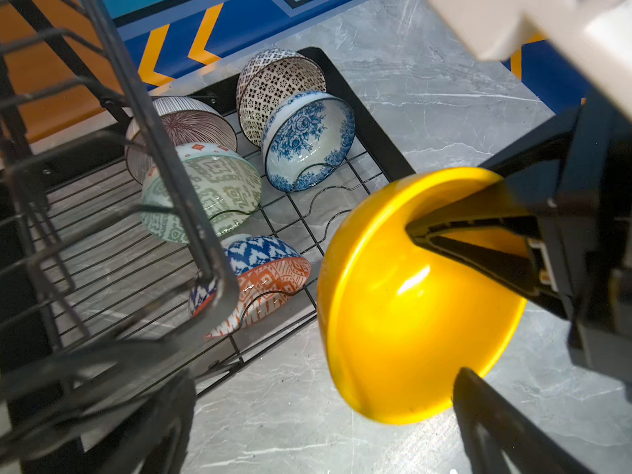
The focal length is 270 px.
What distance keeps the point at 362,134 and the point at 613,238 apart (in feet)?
0.994

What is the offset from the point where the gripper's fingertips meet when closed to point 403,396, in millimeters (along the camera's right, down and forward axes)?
(42, 27, 40)

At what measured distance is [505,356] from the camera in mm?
305

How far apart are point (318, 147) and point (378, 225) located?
0.907 feet

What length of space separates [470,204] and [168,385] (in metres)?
0.127

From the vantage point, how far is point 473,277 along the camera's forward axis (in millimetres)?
148

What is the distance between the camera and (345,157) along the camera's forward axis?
34.9cm

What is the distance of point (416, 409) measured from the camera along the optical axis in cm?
13.2

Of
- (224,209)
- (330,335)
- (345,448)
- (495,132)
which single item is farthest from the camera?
(495,132)

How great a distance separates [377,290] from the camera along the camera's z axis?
154 millimetres

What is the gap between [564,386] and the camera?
0.975ft

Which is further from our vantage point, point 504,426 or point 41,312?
point 41,312

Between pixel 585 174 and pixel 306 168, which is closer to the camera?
pixel 585 174

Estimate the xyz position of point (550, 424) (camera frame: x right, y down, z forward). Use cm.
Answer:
(25.9, 19.3, 28.6)

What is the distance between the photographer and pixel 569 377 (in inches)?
11.82

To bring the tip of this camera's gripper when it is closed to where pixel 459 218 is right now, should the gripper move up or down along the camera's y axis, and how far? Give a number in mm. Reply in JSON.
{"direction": "up", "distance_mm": 57}

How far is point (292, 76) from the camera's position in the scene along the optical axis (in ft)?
0.947

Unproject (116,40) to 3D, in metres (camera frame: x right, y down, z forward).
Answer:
(-0.073, -0.068, 0.100)

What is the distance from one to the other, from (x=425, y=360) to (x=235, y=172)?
26.4 centimetres

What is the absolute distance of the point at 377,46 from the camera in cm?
44.6

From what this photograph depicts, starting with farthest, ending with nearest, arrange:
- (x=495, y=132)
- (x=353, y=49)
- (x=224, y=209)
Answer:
(x=353, y=49), (x=495, y=132), (x=224, y=209)

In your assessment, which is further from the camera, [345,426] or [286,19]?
[286,19]

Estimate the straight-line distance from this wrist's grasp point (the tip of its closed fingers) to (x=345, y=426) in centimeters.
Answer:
23.1

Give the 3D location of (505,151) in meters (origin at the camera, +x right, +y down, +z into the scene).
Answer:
(0.084, -0.036, 0.113)

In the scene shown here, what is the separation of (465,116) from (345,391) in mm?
441

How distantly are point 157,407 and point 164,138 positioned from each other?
74 mm

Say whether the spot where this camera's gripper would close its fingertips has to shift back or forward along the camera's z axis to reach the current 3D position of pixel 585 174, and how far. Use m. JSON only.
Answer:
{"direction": "back", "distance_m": 0.018}
